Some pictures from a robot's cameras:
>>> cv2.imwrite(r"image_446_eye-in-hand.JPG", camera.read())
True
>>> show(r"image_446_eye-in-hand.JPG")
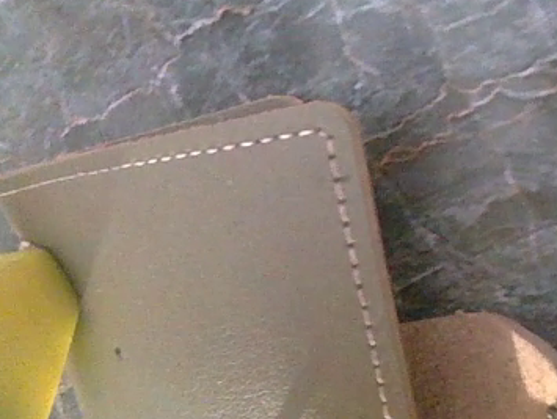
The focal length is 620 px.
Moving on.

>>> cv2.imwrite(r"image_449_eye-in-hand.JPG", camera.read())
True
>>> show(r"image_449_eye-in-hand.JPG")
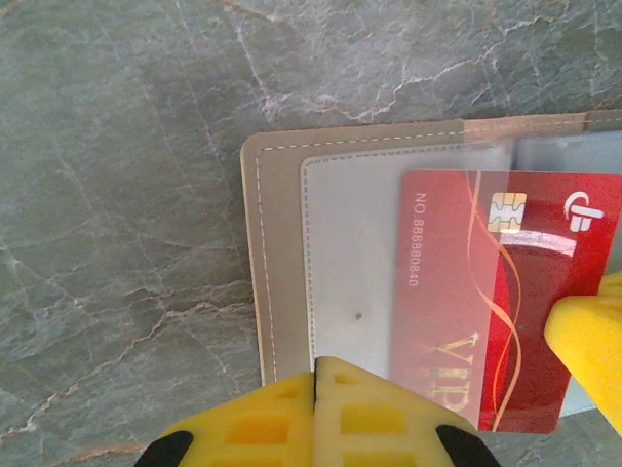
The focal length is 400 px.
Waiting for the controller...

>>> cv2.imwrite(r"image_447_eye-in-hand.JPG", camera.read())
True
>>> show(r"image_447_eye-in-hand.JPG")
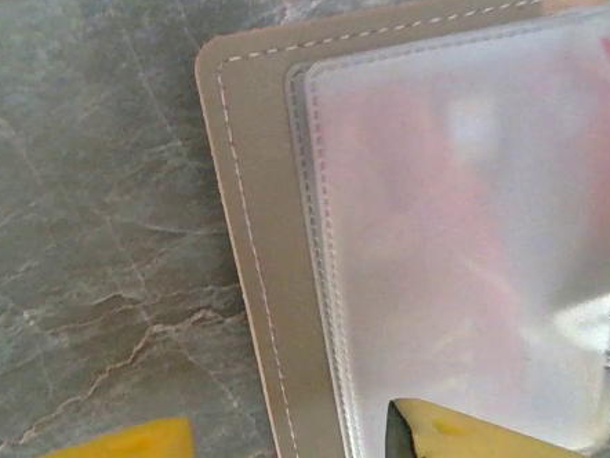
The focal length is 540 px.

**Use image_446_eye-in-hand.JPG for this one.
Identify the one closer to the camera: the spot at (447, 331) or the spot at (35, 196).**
the spot at (447, 331)

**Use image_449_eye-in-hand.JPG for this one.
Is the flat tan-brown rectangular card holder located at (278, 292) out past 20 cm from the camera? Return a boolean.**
false

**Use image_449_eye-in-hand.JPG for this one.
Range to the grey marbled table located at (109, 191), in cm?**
around 9.8 cm

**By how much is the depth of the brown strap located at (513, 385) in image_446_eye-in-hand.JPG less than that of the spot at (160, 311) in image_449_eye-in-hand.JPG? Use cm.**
2.8 cm

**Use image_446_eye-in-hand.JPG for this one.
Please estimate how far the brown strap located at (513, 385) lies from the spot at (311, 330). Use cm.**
around 3.0 cm

